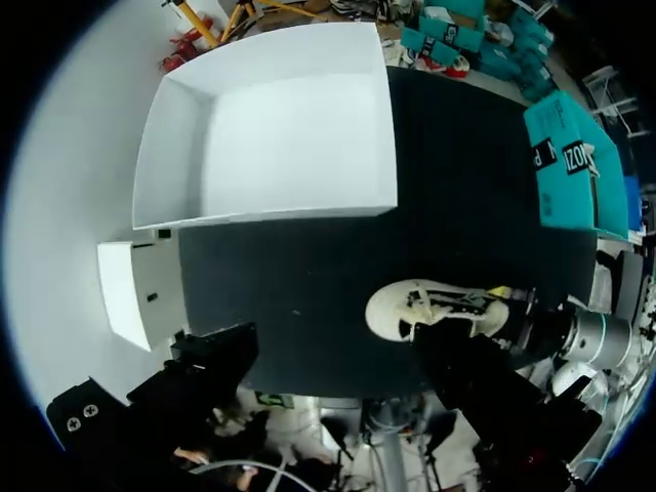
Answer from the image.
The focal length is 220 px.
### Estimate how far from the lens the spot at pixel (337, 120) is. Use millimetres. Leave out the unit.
327

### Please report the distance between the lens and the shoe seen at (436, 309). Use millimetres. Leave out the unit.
275

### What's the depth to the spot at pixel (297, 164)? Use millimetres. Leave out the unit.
340

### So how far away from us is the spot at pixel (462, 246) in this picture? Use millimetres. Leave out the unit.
334

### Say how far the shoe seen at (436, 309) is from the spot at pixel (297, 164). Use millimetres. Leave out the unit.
313

